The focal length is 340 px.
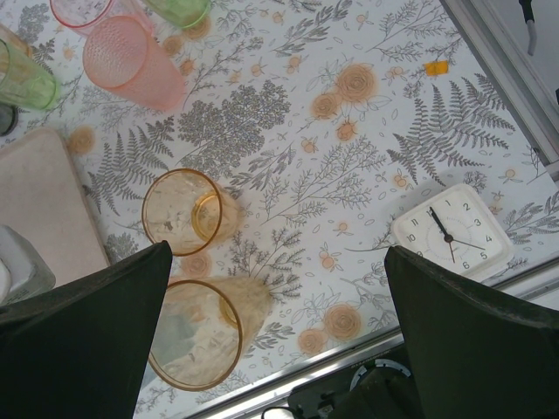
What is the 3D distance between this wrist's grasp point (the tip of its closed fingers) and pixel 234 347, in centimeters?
16.4

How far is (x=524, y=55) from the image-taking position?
372 mm

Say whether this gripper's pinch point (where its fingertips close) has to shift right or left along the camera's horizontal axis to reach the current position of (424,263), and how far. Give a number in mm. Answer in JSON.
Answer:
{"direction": "right", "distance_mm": 51}

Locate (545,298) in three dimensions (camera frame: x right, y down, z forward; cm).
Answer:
(25.8, 8.8, 33.2)

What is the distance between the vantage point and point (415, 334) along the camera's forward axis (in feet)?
0.382

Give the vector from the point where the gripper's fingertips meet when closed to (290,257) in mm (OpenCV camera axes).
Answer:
(12, 37, 239)

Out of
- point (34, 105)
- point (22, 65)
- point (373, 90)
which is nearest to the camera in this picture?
point (373, 90)

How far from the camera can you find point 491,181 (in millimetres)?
351

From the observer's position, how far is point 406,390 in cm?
24.5

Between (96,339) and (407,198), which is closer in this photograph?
(96,339)

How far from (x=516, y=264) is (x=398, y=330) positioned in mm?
135

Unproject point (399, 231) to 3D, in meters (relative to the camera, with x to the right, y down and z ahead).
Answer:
(0.115, 0.023, 0.334)

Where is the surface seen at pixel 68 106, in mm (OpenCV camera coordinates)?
(-294, -140, 470)

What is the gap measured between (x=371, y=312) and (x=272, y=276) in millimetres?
115

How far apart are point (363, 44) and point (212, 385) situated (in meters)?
0.376

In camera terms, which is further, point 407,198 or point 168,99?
point 168,99

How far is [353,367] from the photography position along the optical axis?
36.3cm

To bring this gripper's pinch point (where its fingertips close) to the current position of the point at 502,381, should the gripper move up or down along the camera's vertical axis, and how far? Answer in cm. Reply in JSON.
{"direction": "down", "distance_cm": 1.7}

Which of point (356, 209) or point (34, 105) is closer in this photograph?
point (356, 209)

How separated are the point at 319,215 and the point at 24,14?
1.715 ft

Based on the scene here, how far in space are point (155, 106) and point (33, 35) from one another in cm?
25.9

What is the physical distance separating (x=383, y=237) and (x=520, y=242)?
13.3cm

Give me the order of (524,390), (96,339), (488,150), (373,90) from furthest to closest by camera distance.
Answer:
(373,90) → (488,150) → (96,339) → (524,390)

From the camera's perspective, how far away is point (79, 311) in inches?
3.28

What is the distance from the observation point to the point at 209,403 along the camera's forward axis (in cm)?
39.5

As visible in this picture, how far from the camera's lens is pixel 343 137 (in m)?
0.387

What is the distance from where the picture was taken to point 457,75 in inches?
14.45
